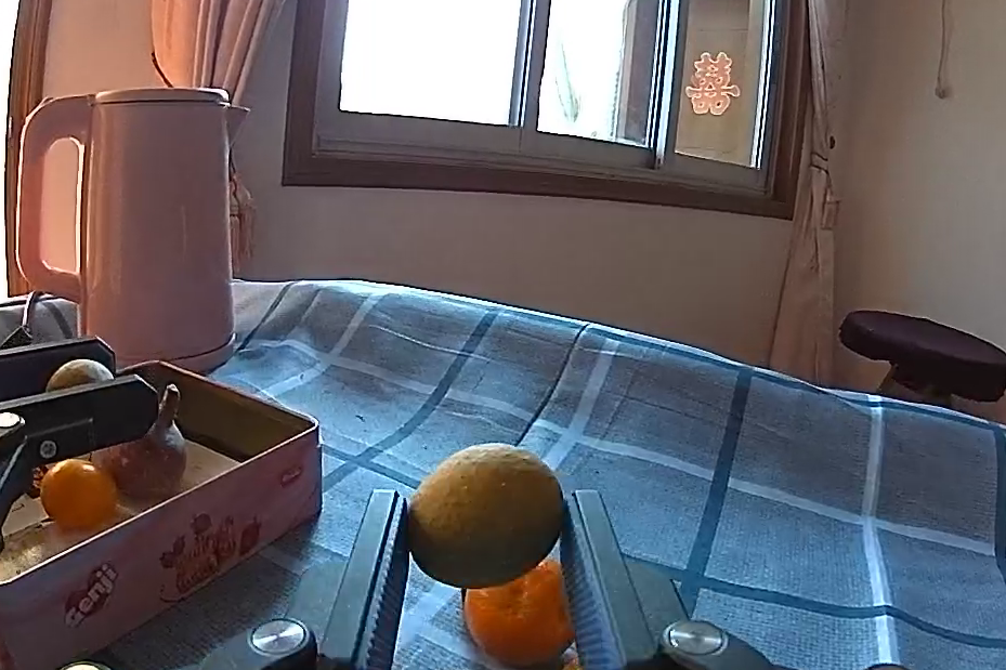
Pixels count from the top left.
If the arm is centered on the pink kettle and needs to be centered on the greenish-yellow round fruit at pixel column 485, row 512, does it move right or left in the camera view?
Right.
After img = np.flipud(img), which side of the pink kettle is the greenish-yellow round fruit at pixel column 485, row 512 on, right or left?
Right.
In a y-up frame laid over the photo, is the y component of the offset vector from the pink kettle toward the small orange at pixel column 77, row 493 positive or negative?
Negative.
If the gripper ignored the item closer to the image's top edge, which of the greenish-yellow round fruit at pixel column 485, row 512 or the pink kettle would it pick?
The greenish-yellow round fruit.
